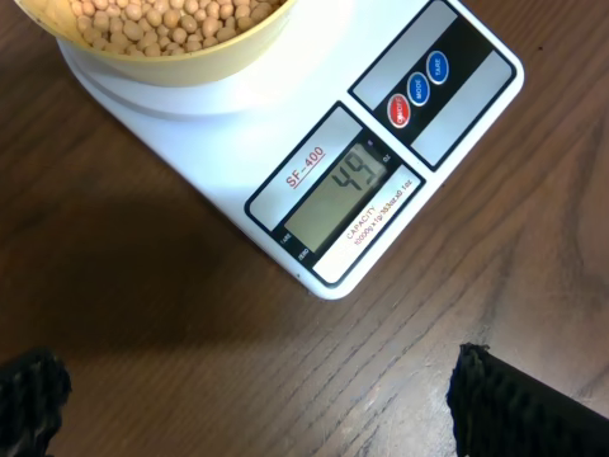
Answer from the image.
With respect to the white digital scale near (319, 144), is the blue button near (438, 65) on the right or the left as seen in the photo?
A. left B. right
B
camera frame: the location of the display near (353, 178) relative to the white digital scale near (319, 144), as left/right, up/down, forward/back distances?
right 0.6 inches, down 0.6 inches, back 0.0 inches
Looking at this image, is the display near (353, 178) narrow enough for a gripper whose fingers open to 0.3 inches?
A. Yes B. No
B
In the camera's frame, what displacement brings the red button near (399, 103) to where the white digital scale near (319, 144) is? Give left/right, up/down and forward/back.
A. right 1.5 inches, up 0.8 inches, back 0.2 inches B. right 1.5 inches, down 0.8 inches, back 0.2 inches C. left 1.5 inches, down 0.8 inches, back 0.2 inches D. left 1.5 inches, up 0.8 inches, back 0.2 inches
C
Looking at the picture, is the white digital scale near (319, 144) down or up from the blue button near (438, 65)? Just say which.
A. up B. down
B
